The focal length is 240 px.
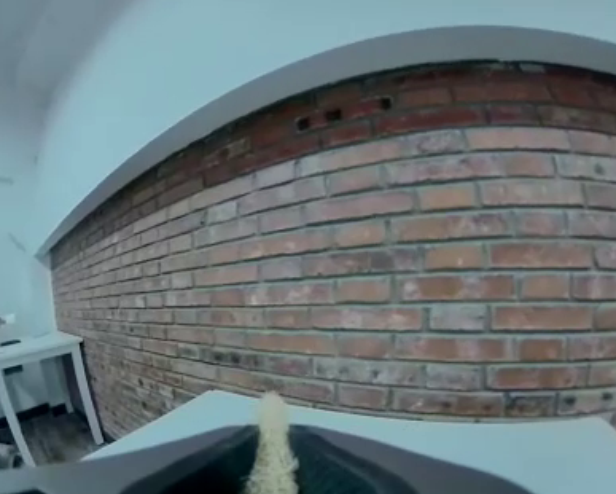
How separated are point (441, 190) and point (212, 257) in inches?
22.71

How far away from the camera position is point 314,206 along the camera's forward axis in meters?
0.551

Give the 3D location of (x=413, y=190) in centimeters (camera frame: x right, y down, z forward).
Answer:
(20.9, -11.7, 48.0)

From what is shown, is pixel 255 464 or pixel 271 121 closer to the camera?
pixel 255 464

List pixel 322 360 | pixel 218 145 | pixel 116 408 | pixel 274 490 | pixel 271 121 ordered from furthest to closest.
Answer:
pixel 116 408
pixel 218 145
pixel 271 121
pixel 322 360
pixel 274 490

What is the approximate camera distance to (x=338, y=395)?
0.472 meters

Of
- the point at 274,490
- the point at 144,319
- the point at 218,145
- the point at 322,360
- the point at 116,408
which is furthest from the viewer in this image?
the point at 116,408

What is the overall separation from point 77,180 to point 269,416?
1.335 meters

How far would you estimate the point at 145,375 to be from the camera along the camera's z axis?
733mm

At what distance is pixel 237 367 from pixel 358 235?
462 millimetres

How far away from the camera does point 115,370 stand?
32.77 inches

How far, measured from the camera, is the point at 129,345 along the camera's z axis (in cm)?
78.5

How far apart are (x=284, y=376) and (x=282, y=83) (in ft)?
2.225

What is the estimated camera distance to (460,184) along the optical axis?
0.449m

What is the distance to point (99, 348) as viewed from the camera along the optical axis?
908mm

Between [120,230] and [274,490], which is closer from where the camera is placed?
[274,490]

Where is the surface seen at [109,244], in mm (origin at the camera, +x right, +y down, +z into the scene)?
(-901, -56, 899)

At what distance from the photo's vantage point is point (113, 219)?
35.32 inches

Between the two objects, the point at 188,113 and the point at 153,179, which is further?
the point at 153,179

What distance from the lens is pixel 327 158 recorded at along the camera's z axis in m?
0.554

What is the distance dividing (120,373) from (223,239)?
0.895m

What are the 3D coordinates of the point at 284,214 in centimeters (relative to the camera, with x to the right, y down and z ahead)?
(-5.5, -7.8, 57.6)

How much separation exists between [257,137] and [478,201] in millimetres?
534
